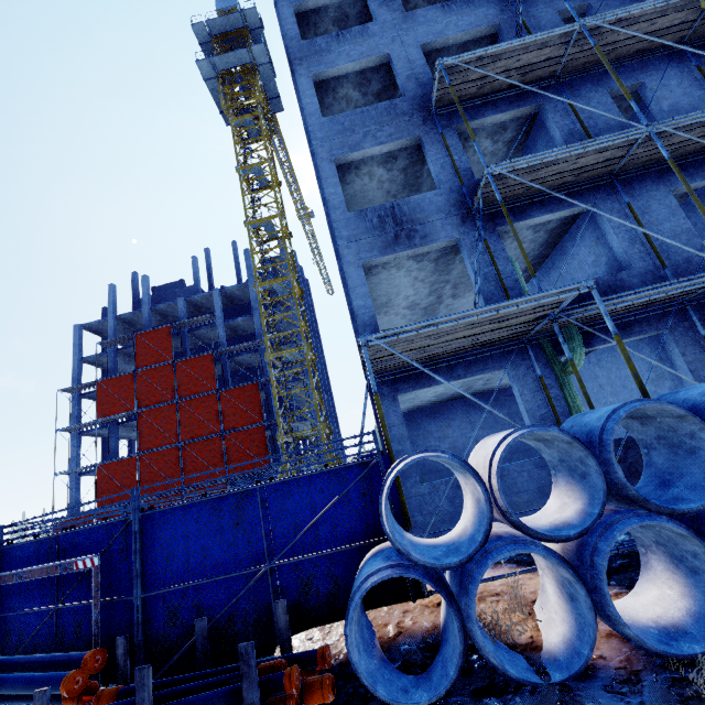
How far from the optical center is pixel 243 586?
5160 millimetres

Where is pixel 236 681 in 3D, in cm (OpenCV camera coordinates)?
(-125, 353, 378)

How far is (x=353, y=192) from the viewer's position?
45.0ft

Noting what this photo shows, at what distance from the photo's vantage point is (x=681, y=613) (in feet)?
11.8

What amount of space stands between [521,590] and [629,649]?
1148 mm

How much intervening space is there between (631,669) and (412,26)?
57.9 ft

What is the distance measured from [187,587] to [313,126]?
42.9 feet

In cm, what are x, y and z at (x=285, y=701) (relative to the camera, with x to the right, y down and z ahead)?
(-65, 340, 344)

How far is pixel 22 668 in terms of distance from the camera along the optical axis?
5160mm

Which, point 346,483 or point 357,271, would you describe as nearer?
point 346,483

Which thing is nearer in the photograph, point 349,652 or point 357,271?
point 349,652

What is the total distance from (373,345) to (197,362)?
102 feet

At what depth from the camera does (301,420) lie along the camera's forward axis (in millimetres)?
33531

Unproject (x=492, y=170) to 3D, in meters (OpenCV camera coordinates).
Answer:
(3.44, -4.46, 8.63)

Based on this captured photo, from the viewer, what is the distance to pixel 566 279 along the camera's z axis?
42.4ft

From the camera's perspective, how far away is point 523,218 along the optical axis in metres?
10.1

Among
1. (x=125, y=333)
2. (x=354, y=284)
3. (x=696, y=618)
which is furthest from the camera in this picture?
(x=125, y=333)

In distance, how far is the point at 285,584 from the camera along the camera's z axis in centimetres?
511

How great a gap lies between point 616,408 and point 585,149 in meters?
7.62

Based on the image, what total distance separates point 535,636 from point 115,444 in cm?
4008

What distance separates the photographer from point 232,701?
3.52m

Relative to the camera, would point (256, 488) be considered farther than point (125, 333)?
No

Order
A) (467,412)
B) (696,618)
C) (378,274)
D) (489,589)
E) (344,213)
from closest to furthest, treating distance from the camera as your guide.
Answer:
(696,618), (489,589), (344,213), (378,274), (467,412)
